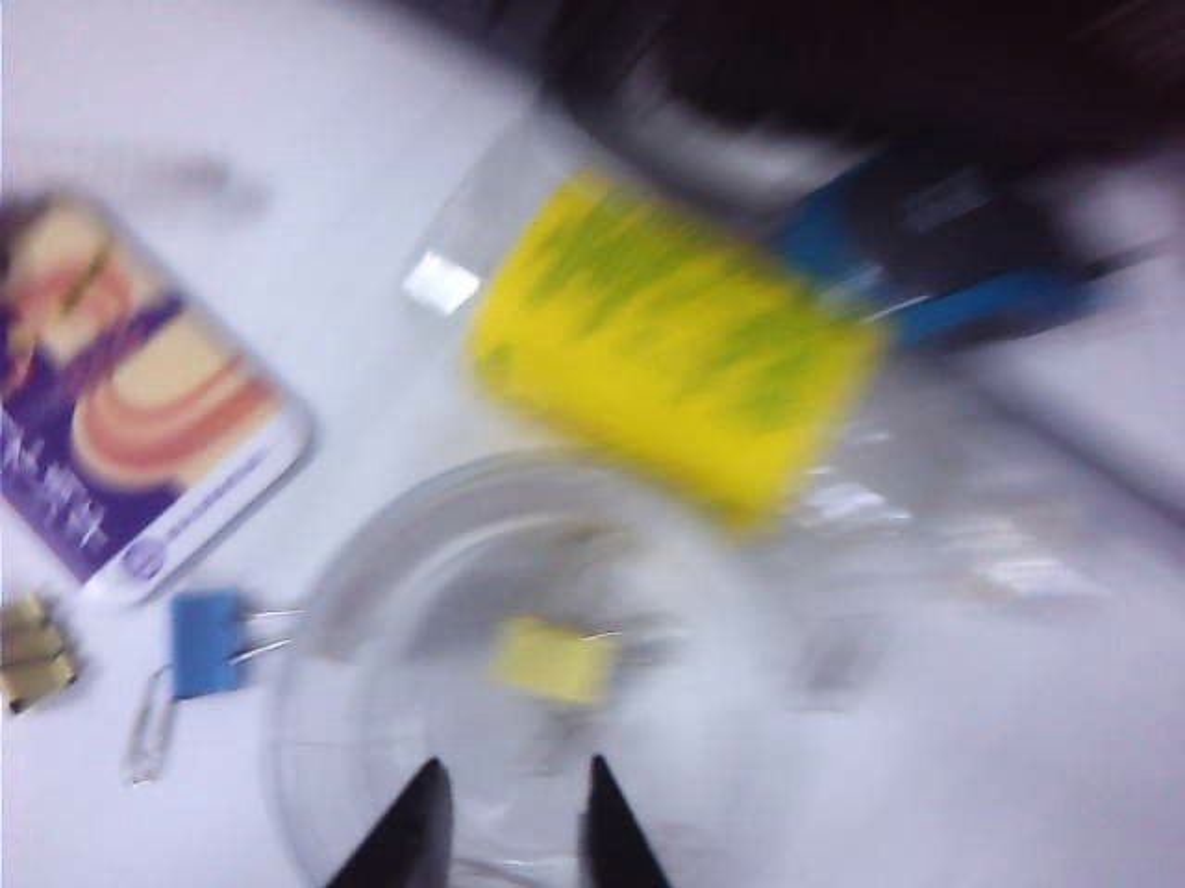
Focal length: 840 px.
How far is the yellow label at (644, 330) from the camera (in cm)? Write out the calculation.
Physical size ≈ 7.9 cm
Opposite edges: (509, 257), (828, 431)
Size in pixels = √((828 − 509)² + (431 − 257)²) = 363 px
Distance = focal length × physical size ÷ size in pixels = 840 × 7.9 ÷ 363 = 18.3 cm
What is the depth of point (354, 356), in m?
0.243
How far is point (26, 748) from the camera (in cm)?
21.0
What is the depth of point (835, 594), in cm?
22.8
